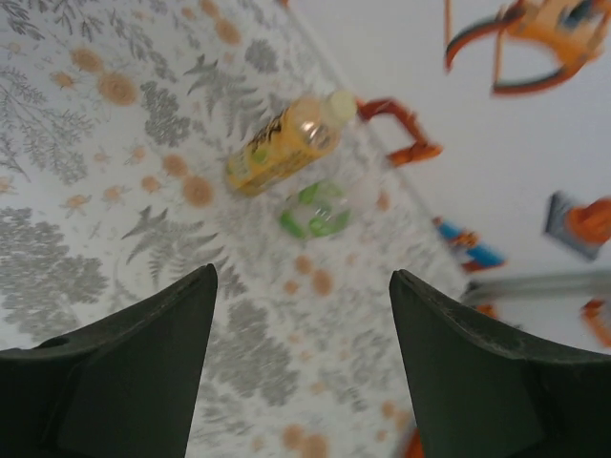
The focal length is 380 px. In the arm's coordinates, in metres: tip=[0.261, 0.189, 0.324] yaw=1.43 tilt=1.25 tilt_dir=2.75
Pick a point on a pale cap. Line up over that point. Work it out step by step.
Pale cap: pixel (340, 105)
Spot straight below the gripper: (129, 316)
Gap right in the picture ~ 0.106 m
Gap up in the picture ~ 0.176 m
Picture right, in the arm's axes = (cos(yaw), sin(yaw)) = (cos(1.43), sin(1.43)) = (0.140, 0.990)
Picture up, in the arm's axes = (-sin(yaw), cos(yaw)) = (-0.990, 0.140)
Move = gap right * picture right + gap up * picture up = 0.106 * (0.140, 0.990) + 0.176 * (-0.990, 0.140) = (-0.159, 0.130) m
Goal = tip + move = (0.261, 0.189) + (-0.159, 0.130) = (0.102, 0.319) m
Distance to move = sqrt((-0.159)**2 + 0.130**2) = 0.205 m
Lined up before the move (within 0.02 m)? 0.205 >= 0.02, so no
